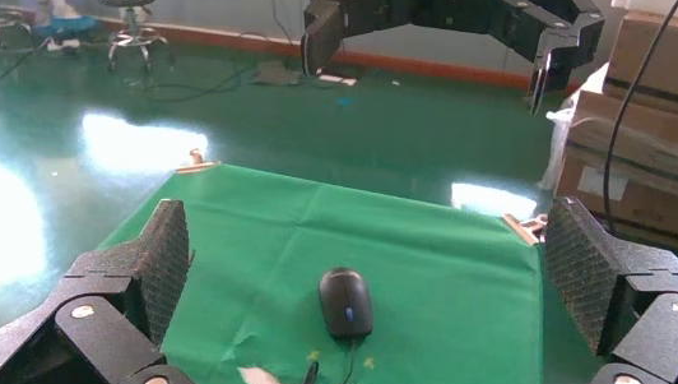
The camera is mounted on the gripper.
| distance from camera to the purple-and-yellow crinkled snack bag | Not visible. |
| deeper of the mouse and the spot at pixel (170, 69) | The spot at pixel (170, 69). |
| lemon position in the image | No lemon in view. |
